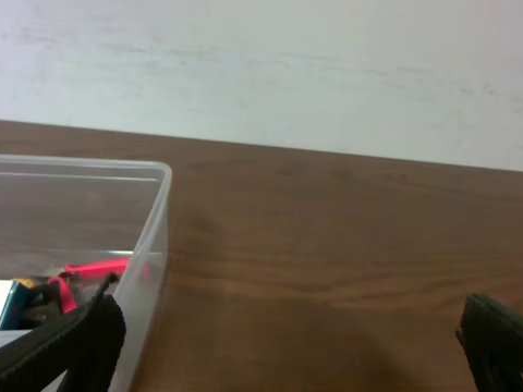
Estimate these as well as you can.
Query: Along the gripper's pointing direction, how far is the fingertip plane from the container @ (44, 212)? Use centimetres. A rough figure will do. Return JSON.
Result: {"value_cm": 23}
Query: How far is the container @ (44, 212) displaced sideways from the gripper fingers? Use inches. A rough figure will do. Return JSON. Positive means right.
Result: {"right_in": -9}
